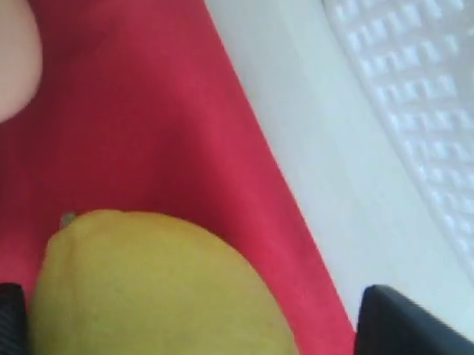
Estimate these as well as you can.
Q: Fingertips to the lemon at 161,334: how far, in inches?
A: 0.9
